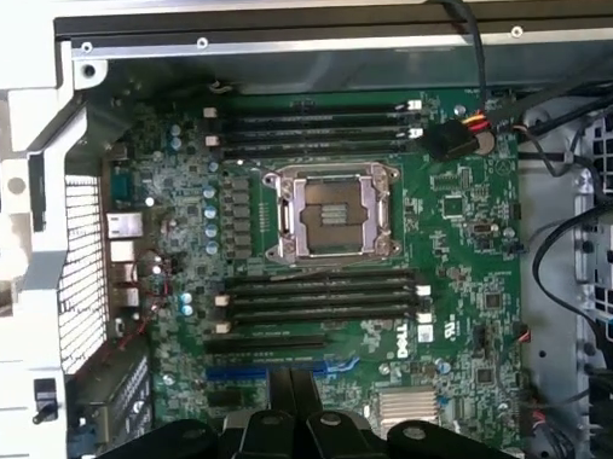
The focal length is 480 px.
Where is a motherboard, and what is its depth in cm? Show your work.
Pixel: (307, 242)
Opposite edges: (119, 268), (518, 270)
Size in the image = √((518 - 119)² + (270 - 268)²) = 399 px
True size ≈ 30.1 cm
Distance = focal length × true size / size in the image = 480 × 30.1 / 399 = 36.2 cm
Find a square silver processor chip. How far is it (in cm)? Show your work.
Pixel: (334, 203)
Opposite edges: (279, 216), (389, 210)
Size in the image = √((389 - 279)² + (216 - 210)²) = 110 px
True size ≈ 8.2 cm
Distance = focal length × true size / size in the image = 480 × 8.2 / 110 = 35.8 cm
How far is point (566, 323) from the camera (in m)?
0.375
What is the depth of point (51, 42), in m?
0.204
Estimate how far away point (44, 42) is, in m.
0.204
